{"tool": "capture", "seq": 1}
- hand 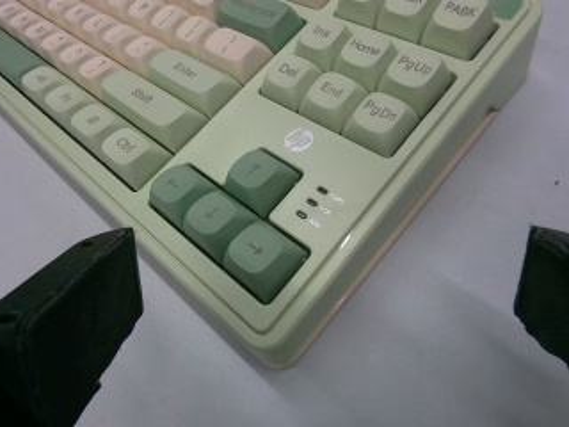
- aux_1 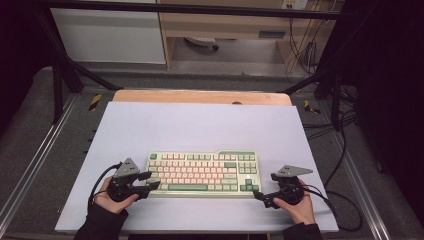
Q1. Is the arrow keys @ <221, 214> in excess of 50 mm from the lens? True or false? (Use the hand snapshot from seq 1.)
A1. true

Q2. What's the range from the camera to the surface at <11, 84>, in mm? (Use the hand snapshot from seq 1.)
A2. 183 mm

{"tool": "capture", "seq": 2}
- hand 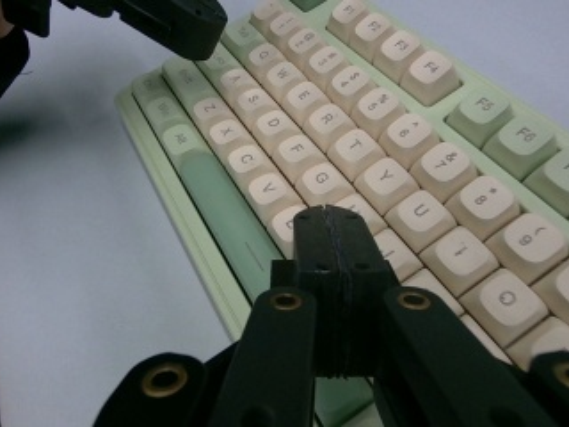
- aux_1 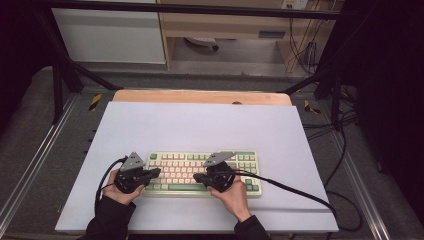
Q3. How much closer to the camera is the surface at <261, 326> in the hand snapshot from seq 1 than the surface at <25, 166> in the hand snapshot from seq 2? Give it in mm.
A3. 124 mm

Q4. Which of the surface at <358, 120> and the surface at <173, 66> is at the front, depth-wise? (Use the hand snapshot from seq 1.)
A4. the surface at <358, 120>

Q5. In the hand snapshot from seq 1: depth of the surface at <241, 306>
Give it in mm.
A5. 107 mm

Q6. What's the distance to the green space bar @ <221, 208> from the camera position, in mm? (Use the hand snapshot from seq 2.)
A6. 153 mm

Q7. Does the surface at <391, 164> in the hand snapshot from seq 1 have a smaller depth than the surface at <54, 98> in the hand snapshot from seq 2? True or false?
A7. true

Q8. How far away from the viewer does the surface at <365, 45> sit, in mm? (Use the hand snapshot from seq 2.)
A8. 178 mm

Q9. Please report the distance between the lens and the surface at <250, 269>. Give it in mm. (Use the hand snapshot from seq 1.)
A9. 104 mm

